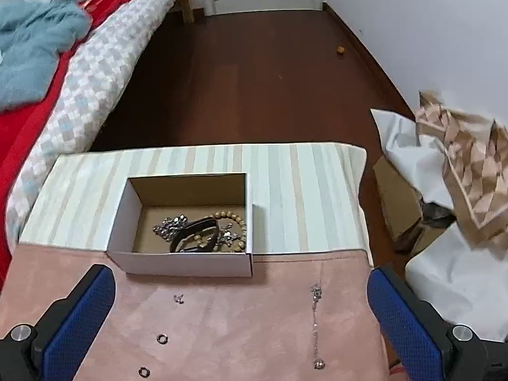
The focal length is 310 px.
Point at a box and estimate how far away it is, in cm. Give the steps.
Location: (148, 200)
Endpoints: (179, 275), (180, 175)
Size in the image = sqrt((180 - 179)^2 + (275 - 175)^2) = 100 px
Real size: about 13.7 cm
Depth = focal length * real size / size in the image = 310 * 13.7 / 100 = 42.5 cm
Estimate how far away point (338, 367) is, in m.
0.297
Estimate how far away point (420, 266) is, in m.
0.680
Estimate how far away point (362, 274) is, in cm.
37.1
